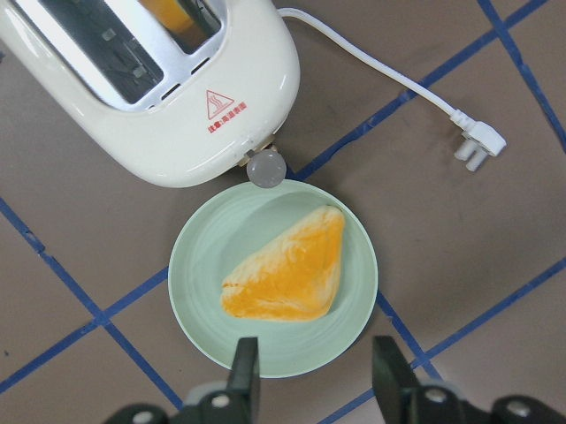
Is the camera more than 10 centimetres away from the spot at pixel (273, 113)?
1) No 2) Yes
2

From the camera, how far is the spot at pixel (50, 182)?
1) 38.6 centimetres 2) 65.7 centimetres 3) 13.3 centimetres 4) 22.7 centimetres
1

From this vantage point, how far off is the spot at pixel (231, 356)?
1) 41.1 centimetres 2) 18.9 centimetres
1

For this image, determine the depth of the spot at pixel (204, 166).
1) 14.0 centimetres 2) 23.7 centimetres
2

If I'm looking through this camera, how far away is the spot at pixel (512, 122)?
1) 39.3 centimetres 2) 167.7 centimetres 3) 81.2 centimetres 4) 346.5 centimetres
1

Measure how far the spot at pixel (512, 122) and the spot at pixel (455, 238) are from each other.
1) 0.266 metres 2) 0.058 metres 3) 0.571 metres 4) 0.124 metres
4

